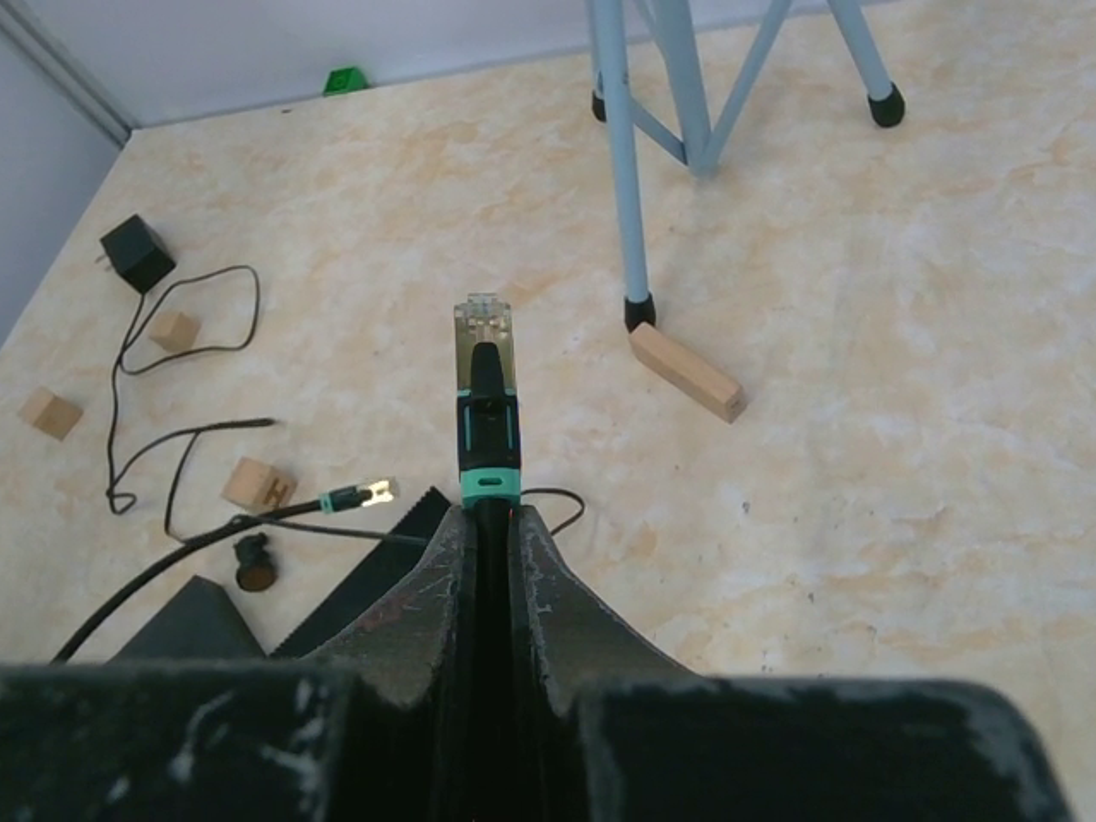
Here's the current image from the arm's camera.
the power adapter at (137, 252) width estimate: 5.1 centimetres
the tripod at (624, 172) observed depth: 39.2 centimetres
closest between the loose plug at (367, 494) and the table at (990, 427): The table
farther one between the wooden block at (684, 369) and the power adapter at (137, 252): The power adapter
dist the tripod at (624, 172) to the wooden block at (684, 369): 11.2 centimetres
